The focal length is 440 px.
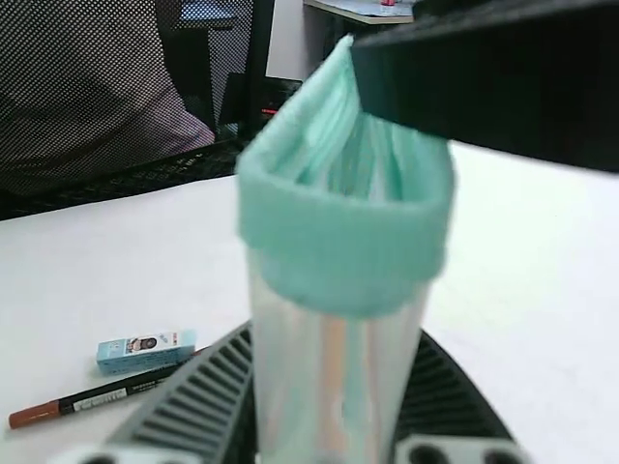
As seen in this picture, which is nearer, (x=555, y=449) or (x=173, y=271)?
(x=555, y=449)

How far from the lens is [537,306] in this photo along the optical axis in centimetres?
35.4

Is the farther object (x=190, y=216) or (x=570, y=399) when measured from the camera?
(x=190, y=216)

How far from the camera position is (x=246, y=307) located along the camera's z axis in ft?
1.111

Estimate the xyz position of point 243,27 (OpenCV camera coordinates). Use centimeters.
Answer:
(-9.0, -27.4, 58.4)

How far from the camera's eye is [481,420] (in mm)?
115

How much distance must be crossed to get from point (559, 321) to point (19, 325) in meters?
0.403

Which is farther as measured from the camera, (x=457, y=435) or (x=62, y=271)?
(x=62, y=271)

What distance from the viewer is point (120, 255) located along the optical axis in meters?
0.384

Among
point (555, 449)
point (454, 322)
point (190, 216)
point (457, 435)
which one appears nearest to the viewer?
point (457, 435)

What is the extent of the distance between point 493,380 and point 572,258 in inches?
7.38

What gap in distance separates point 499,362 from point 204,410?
24.7 centimetres

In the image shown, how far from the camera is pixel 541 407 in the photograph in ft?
0.906

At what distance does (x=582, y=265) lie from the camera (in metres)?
0.403

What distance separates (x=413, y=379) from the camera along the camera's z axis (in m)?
0.133

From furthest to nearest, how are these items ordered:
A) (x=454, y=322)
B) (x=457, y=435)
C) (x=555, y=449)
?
(x=454, y=322) > (x=555, y=449) > (x=457, y=435)

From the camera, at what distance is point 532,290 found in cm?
37.1

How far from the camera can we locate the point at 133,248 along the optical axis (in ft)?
1.288

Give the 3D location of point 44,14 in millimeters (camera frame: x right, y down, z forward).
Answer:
(-289, -237, 472)

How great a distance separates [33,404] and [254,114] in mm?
504

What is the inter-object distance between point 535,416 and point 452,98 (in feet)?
0.878

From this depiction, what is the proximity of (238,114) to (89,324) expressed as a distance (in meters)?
0.430

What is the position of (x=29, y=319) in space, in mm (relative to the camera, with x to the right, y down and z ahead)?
(-204, 63, 318)
